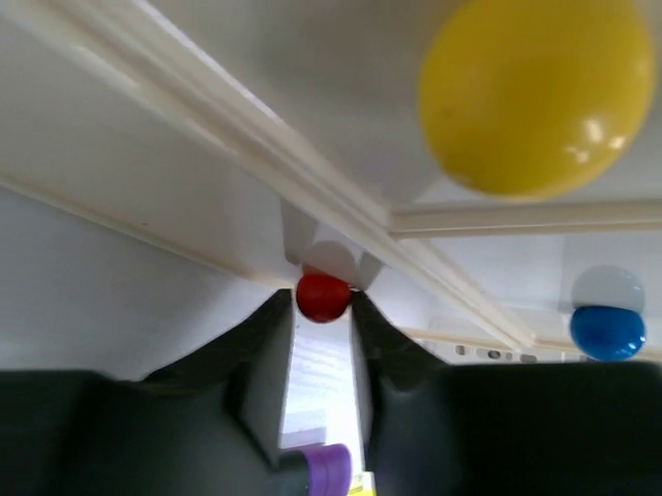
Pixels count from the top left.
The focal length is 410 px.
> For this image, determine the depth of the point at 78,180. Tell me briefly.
9.1 centimeters, roughly.
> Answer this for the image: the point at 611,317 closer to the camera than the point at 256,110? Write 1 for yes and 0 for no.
0
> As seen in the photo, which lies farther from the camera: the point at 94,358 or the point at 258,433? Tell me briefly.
The point at 94,358, by depth.
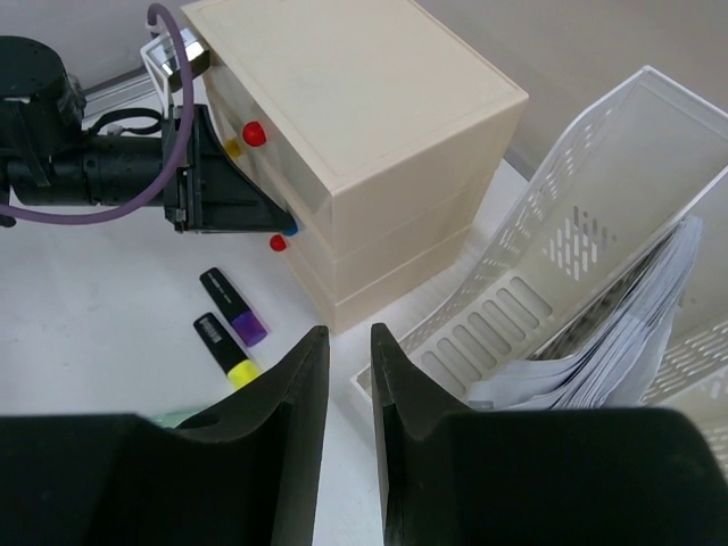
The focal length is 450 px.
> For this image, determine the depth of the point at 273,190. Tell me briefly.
39.1 centimeters, roughly.
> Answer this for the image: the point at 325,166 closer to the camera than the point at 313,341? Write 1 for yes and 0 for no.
0
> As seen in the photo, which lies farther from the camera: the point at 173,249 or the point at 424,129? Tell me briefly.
The point at 173,249, by depth.
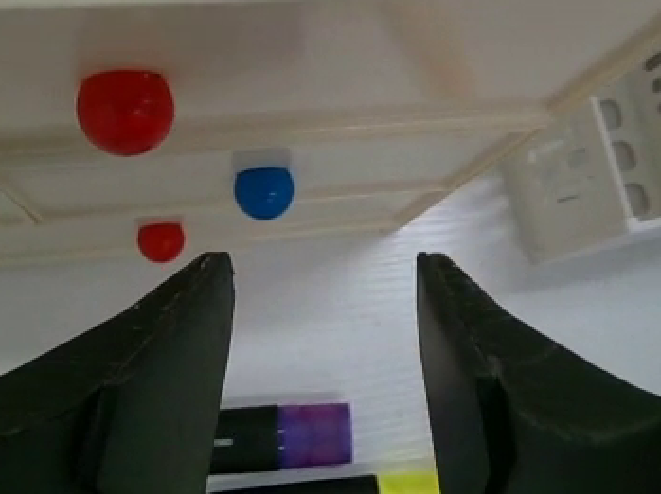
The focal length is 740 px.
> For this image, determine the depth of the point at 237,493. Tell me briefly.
32.0 centimeters, roughly.
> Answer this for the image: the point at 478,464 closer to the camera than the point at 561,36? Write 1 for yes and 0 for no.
1
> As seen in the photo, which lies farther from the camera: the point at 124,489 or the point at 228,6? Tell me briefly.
The point at 228,6, by depth.
